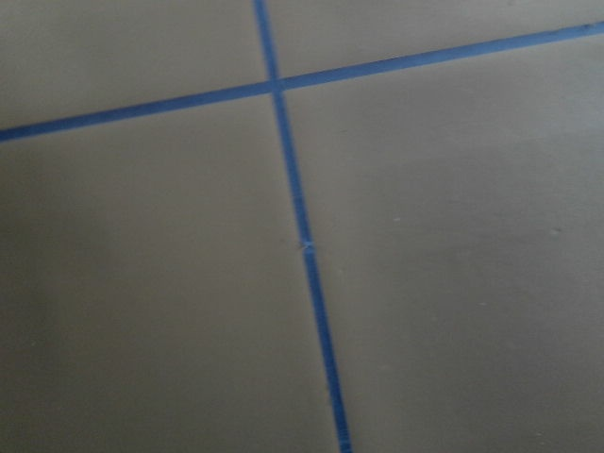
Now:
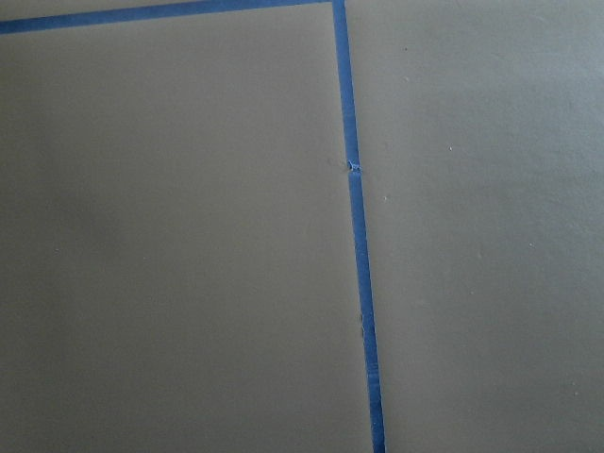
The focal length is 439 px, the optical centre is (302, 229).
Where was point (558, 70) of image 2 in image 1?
[491, 137]
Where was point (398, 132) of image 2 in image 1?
[346, 209]
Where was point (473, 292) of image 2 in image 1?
[432, 353]
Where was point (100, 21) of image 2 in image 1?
[58, 130]
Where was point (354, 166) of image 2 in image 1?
[306, 243]
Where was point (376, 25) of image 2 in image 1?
[315, 111]
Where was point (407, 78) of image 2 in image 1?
[349, 158]
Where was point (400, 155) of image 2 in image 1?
[350, 230]
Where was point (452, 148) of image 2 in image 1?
[398, 219]
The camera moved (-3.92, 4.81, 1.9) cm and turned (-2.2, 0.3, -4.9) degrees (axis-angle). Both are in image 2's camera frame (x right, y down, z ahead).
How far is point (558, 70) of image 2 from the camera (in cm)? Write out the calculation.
In image 1: (491, 137)
Lens distortion: small
With the camera's turn undone = (491, 137) rotated by (2.2, -0.3, 4.9) degrees = (498, 136)
Parallax in y = 136 − 70 = 66 px
Pixels from centre = 136 − 229 = -93 px
Depth = (focal length × move down − pixels from centre × move ahead) ÷ parallax = (439 × 4.81 − (-93) × 1.9) ÷ 66 = (2111.59 − (-176.7)) ÷ 66 = 2288.29 ÷ 66 = 34.7 cm
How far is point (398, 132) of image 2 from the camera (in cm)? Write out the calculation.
In image 1: (346, 209)
Lens distortion: small
With the camera's turn undone = (346, 209) rotated by (2.2, -0.3, 4.9) degrees = (346, 196)
Parallax in y = 196 − 132 = 64 px
Pixels from centre = 196 − 229 = -33 px
Depth = (focal length × move down − pixels from centre × move ahead) ÷ parallax = (439 × 4.81 − (-33) × 1.9) ÷ 64 = (2111.59 − (-62.7)) ÷ 64 = 2174.29 ÷ 64 = 34.0 cm
